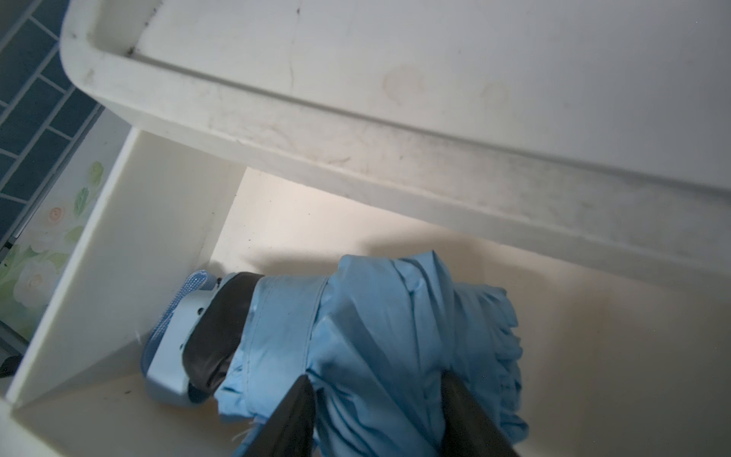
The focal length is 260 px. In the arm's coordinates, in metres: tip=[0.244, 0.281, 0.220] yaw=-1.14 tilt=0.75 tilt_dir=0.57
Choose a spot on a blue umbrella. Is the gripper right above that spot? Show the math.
Blue umbrella: at (375, 336)
Where the gripper would land: (370, 384)
Error right in the image ≈ 0.003 m
Error up in the image ≈ 0.017 m
Image right, in the arm's axes = (cos(yaw), sin(yaw)) = (cos(-1.14), sin(-1.14)) = (0.418, -0.909)
Image up, in the arm's axes = (-sin(yaw), cos(yaw)) = (0.909, 0.418)
Move = error right × image right + error up × image up = 0.003 × (0.418, -0.909) + 0.017 × (0.909, 0.418) = (0.017, 0.004) m
New position = tip + move = (0.244, 0.281) + (0.017, 0.004) = (0.261, 0.285) m
Distance to move = √(0.017² + 0.004²) = 0.017 m
Lined up (within 0.02 m)? 0.017 < 0.02, so yes
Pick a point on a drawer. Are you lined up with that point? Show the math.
Drawer: at (118, 258)
Where the gripper would land: (370, 384)
Error right in the image ≈ -0.117 m
Error up in the image ≈ 0.046 m
Image right, in the arm's axes = (cos(yaw), sin(yaw)) = (cos(-1.14), sin(-1.14)) = (0.418, -0.909)
Image up, in the arm's axes = (-sin(yaw), cos(yaw)) = (0.909, 0.418)
Move = error right × image right + error up × image up = -0.117 × (0.418, -0.909) + 0.046 × (0.909, 0.418) = (-0.007, 0.126) m
New position = tip + move = (0.244, 0.281) + (-0.007, 0.126) = (0.237, 0.407) m
Distance to move = √((-0.007)² + 0.126²) = 0.126 m
Lined up (within 0.02 m)? 0.126 ≥ 0.02, so no
